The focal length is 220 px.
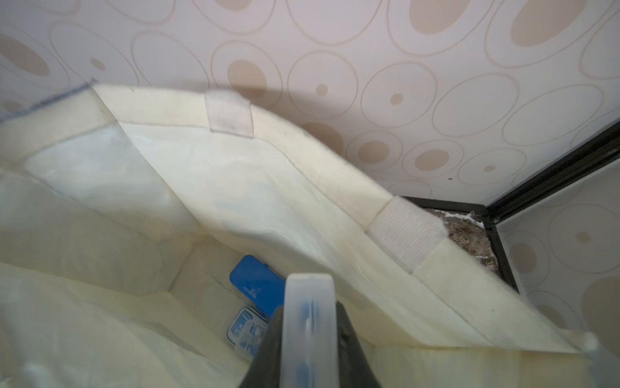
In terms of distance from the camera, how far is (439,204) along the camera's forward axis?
487 millimetres

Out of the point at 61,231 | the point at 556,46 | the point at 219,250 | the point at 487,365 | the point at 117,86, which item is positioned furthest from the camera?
the point at 219,250

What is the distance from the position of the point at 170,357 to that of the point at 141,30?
34.8 centimetres

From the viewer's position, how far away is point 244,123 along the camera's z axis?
0.179 metres

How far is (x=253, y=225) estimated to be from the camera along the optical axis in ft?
0.980

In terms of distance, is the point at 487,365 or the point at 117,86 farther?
the point at 117,86

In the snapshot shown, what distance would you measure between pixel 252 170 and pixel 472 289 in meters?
0.197

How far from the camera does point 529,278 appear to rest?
16.92 inches

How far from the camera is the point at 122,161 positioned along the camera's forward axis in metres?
0.202

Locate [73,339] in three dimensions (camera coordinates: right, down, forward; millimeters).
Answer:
(-145, 84, 133)

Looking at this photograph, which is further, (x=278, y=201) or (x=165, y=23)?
(x=165, y=23)

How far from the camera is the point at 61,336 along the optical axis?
13.1cm

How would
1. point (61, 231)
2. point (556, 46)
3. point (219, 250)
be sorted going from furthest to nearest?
point (219, 250), point (556, 46), point (61, 231)

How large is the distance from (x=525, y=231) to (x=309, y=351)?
1.924 ft

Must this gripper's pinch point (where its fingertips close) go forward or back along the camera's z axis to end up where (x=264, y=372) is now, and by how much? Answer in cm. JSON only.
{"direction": "back", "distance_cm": 3.5}

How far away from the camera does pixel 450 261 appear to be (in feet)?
0.415

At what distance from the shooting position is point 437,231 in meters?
0.132

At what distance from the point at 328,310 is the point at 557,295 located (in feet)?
1.790

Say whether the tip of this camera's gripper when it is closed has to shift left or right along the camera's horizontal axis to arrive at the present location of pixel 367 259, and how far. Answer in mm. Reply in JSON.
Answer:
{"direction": "right", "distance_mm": 43}

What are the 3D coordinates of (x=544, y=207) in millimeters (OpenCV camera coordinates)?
(453, 28, 415)

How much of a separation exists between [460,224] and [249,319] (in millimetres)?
445

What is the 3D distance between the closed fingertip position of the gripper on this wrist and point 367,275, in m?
0.101

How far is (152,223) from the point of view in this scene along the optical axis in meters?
0.282

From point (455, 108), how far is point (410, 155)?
10.4 cm

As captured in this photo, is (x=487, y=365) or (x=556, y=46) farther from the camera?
(x=556, y=46)

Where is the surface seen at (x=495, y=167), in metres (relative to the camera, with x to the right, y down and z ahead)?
(0.353, -0.045, 0.410)

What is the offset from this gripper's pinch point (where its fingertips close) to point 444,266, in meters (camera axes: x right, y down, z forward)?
(0.079, -0.010, 0.033)
